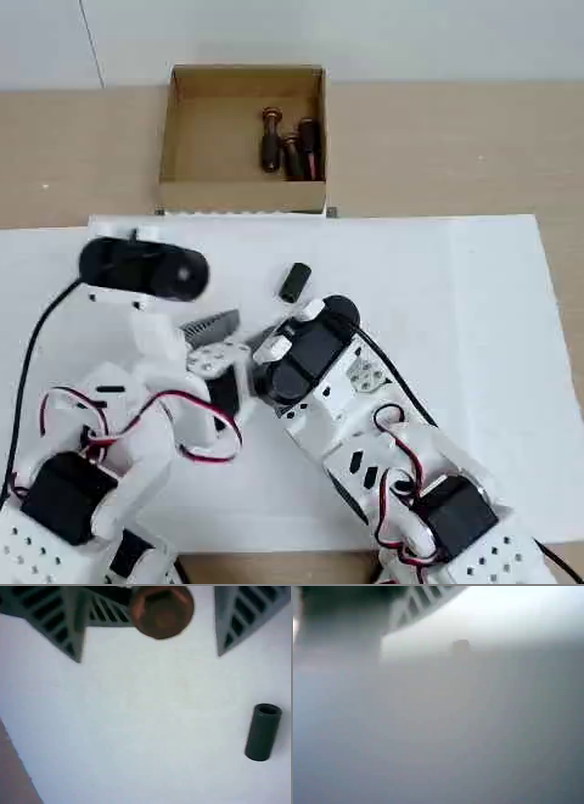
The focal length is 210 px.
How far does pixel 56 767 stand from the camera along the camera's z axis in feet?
0.746
